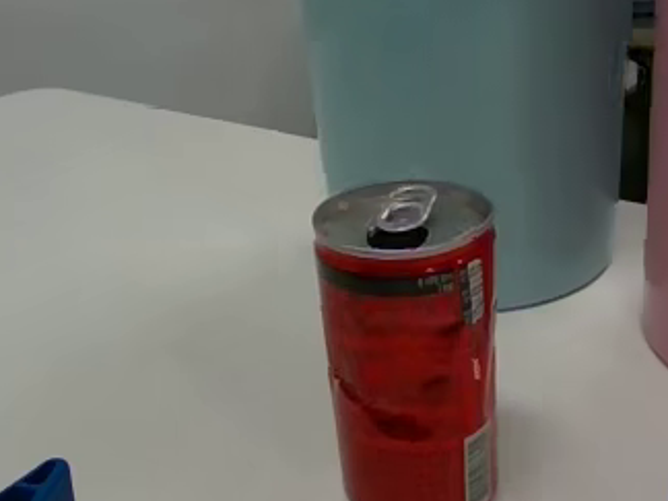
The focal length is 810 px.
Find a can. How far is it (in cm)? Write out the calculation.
Pixel: (405, 355)
Edge pixels: (328, 359), (493, 359)
Size in the image = 493 − 328 = 165 px
Actual size ≈ 4.8 cm
Distance = focal length × actual size / size in the image = 810 × 4.8 / 165 = 23.6 cm
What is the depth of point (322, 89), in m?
0.376
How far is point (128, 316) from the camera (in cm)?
40.2
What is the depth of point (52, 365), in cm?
36.5
